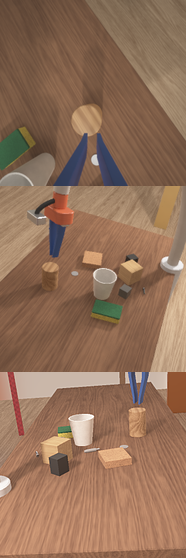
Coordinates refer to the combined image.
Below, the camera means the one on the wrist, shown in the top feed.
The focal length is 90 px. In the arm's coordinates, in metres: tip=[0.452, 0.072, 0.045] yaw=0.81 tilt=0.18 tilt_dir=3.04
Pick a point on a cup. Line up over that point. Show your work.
Cup: at (31, 172)
Where the gripper would land: (94, 133)
Offset right in the picture ~ -0.118 m
Offset up in the picture ~ -0.082 m
Picture right, in the arm's axes = (cos(yaw), sin(yaw)) = (cos(0.81), sin(0.81)) = (0.689, 0.724)
Picture up, in the arm's axes = (-sin(yaw), cos(yaw)) = (-0.724, 0.689)
Move = offset right * picture right + offset up * picture up = -0.118 * (0.689, 0.724) + (-0.082) * (-0.724, 0.689) = (-0.022, -0.142) m
Goal = tip + move = (0.452, 0.072) + (-0.022, -0.142) = (0.430, -0.070) m
Distance to move = sqrt((-0.022)**2 + (-0.142)**2) = 0.144 m
Lined up before the move (within 0.02 m)? 0.144 >= 0.02, so no
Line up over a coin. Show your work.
Coin: at (94, 160)
Where the gripper would land: (94, 133)
Offset right in the picture ~ -0.004 m
Offset up in the picture ~ -0.093 m
Picture right, in the arm's axes = (cos(yaw), sin(yaw)) = (cos(0.81), sin(0.81)) = (0.689, 0.724)
Picture up, in the arm's axes = (-sin(yaw), cos(yaw)) = (-0.724, 0.689)
Move = offset right * picture right + offset up * picture up = -0.004 * (0.689, 0.724) + (-0.093) * (-0.724, 0.689) = (0.065, -0.067) m
Goal = tip + move = (0.452, 0.072) + (0.065, -0.067) = (0.517, 0.005) m
Distance to move = sqrt(0.065**2 + (-0.067)**2) = 0.093 m
Lined up before the move (within 0.02 m)? 0.093 >= 0.02, so no
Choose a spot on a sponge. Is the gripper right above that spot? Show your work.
Sponge: at (12, 148)
Where the gripper would land: (94, 133)
Offset right in the picture ~ -0.208 m
Offset up in the picture ~ -0.067 m
Picture right, in the arm's axes = (cos(yaw), sin(yaw)) = (cos(0.81), sin(0.81)) = (0.689, 0.724)
Picture up, in the arm's axes = (-sin(yaw), cos(yaw)) = (-0.724, 0.689)
Move = offset right * picture right + offset up * picture up = -0.208 * (0.689, 0.724) + (-0.067) * (-0.724, 0.689) = (-0.095, -0.197) m
Goal = tip + move = (0.452, 0.072) + (-0.095, -0.197) = (0.357, -0.125) m
Distance to move = sqrt((-0.095)**2 + (-0.197)**2) = 0.219 m
Lined up (within 0.02 m)? 0.219 >= 0.02, so no
